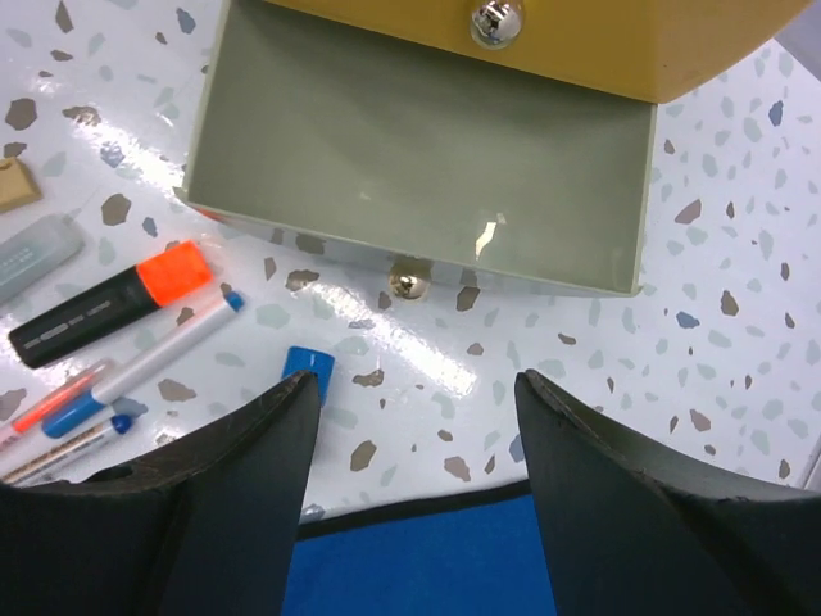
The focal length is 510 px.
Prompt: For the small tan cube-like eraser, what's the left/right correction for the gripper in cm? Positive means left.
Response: +21

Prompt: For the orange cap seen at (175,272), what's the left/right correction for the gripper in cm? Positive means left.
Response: +13

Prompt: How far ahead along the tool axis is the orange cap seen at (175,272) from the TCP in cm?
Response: 11

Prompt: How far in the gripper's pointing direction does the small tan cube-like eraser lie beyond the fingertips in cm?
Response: 14

